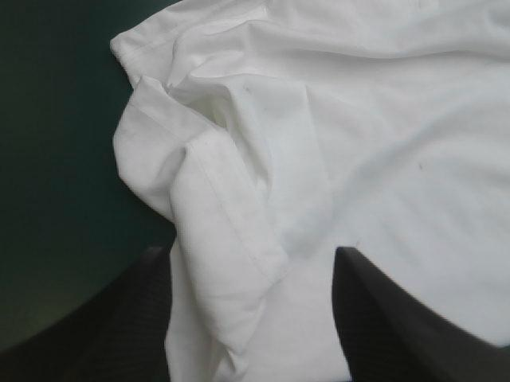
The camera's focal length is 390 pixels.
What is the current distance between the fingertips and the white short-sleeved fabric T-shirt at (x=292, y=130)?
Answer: 0.192 m
